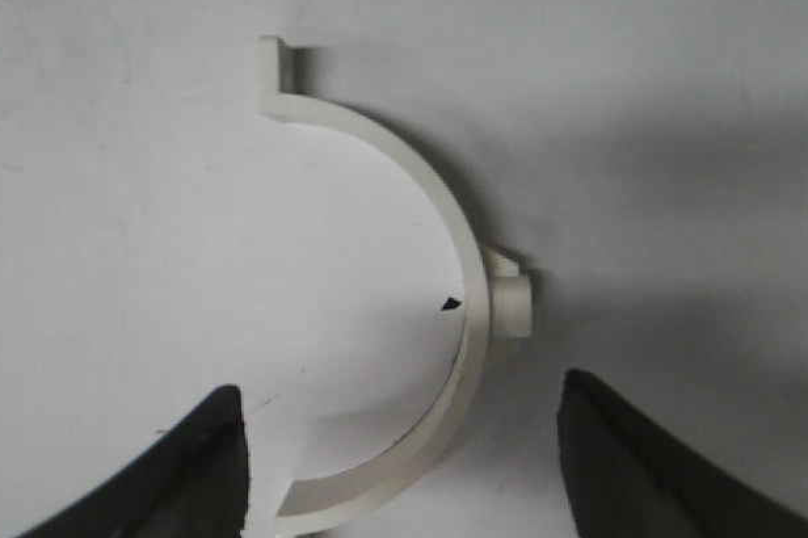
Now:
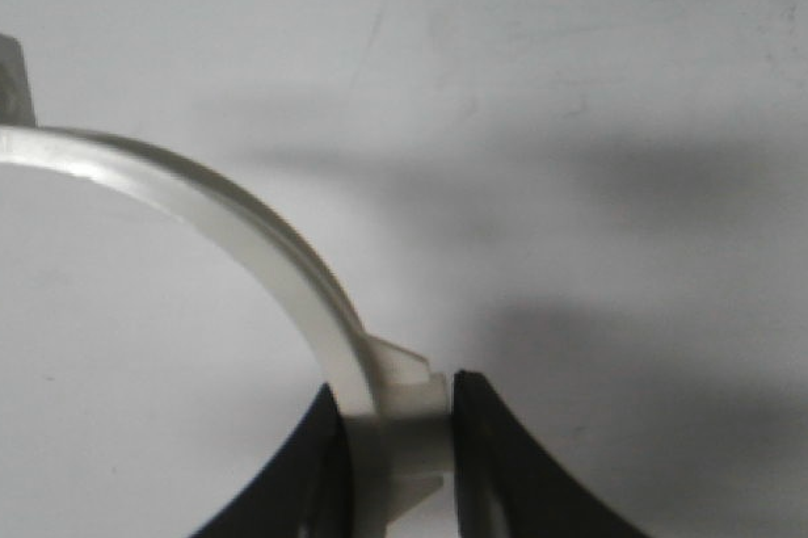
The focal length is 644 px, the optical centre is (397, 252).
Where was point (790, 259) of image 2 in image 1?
[3, 284]
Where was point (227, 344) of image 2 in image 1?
out of view
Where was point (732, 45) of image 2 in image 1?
out of view
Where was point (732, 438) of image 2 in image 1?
out of view
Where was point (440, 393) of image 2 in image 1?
on the gripper
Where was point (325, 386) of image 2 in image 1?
on the gripper
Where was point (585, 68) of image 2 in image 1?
out of view
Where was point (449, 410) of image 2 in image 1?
on the gripper
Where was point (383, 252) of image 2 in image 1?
out of view
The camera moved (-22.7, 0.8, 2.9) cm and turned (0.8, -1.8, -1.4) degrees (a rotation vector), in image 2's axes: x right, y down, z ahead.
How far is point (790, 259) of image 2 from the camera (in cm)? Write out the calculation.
Match in image 1: (3, 284)
Lens distortion: small
With the camera's turn undone = (3, 284) rotated by (-0.8, 1.8, 1.4) degrees = (29, 283)
Disparity in x = 29 - 790 = -761 px
Pixels from centre = 29 - 397 = -368 px
Depth = (focal length * move right - pixels from centre * move ahead) / disparity = (644 * (-22.7) - (-368) * 2.9) / (-761) = (-14618.8 - (-1067.2)) / (-761) = -13551.6 / (-761) = 17.8 cm
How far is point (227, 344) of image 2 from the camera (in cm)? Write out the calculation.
Match in image 1: out of view, so can't triangulate
Depth by eye: about 19.5 cm
